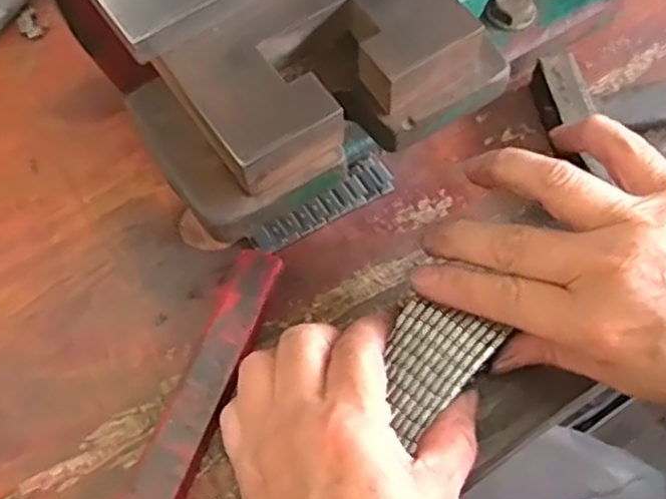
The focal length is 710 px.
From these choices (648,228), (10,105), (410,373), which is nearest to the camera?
(648,228)

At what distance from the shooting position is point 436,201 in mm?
343

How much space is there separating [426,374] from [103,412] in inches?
5.49

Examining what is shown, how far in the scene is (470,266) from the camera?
0.937 feet

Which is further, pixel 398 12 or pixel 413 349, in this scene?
pixel 413 349

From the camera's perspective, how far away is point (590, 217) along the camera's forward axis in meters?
0.27

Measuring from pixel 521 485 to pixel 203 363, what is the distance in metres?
0.47

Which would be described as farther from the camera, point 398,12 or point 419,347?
point 419,347

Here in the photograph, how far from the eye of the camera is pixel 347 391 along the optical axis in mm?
247

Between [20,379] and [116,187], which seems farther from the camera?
[116,187]

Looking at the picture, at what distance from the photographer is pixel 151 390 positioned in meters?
0.30

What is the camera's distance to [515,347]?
0.961 feet

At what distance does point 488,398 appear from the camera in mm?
298

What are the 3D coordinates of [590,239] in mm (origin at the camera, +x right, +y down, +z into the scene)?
(96, -3, 262)

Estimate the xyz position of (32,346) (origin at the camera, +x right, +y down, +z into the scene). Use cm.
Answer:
(-13.5, 4.4, 31.7)

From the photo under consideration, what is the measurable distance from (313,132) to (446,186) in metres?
0.12

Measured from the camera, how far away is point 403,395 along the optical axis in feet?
0.93

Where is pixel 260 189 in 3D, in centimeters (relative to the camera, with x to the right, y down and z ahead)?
(-2.6, -2.1, 25.2)

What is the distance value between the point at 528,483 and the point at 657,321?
0.47m

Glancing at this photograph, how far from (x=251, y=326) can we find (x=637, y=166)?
16.8 centimetres

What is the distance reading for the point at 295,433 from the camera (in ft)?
0.80

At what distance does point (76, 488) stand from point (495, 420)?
0.18 metres

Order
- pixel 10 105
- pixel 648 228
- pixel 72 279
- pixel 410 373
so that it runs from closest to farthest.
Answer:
1. pixel 648 228
2. pixel 410 373
3. pixel 72 279
4. pixel 10 105
